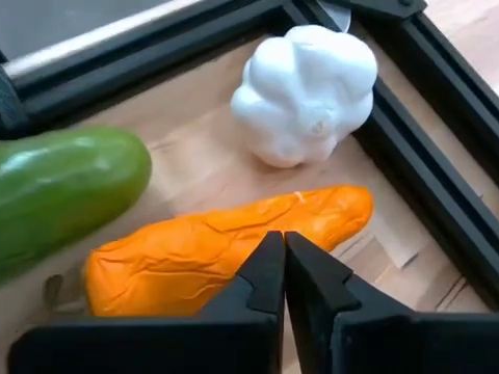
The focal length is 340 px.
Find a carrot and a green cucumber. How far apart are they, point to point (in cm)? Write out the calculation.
Carrot: at (157, 271), depth ~ 11.2 cm
Green cucumber: at (18, 195), depth ~ 10.8 cm
Offset across the image ~ 5.1 cm
Depth offset = 11.2 - 10.8 = 0.4 cm
Distance = sqrt(offset across the image**2 + depth offset**2) = sqrt(5.1**2 + 0.4**2) = 5.1 cm
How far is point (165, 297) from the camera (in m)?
0.112
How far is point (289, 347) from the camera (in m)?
0.143
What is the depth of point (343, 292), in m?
0.066
